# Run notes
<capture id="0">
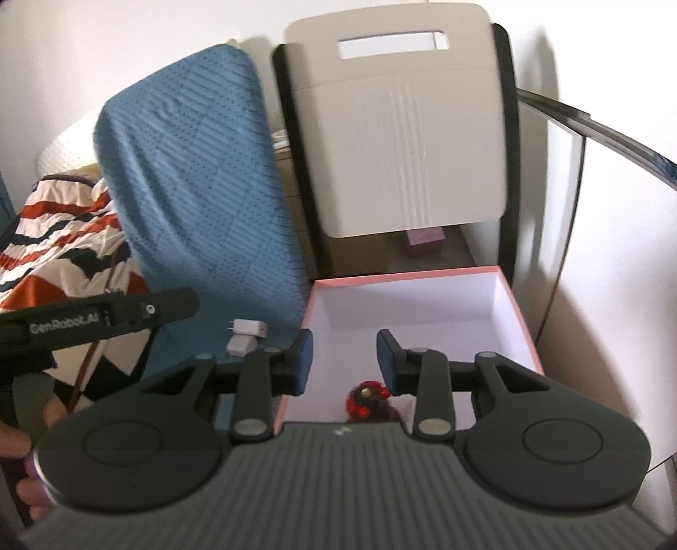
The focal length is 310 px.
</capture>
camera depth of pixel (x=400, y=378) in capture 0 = 8.6 cm
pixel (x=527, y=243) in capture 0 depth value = 53.0 cm
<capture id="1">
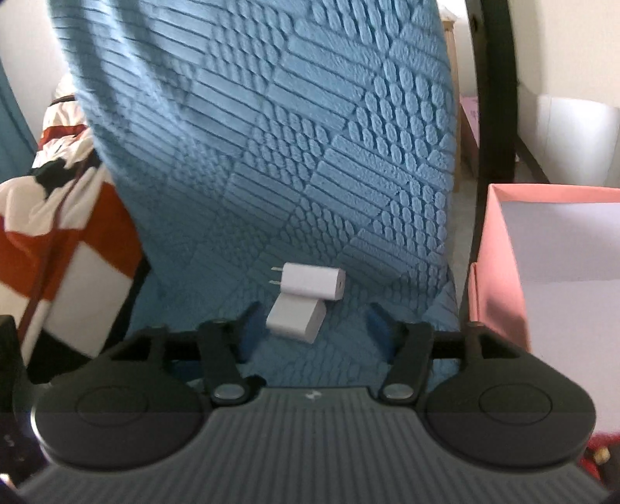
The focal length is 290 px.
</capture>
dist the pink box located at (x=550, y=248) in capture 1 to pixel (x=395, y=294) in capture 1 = 16.4 cm
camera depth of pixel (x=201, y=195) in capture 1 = 27.5 cm
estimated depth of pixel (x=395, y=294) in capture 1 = 27.4 cm
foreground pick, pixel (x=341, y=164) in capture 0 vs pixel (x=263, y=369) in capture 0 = pixel (x=263, y=369) in capture 0
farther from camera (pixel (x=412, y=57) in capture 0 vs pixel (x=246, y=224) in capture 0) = pixel (x=246, y=224) in capture 0
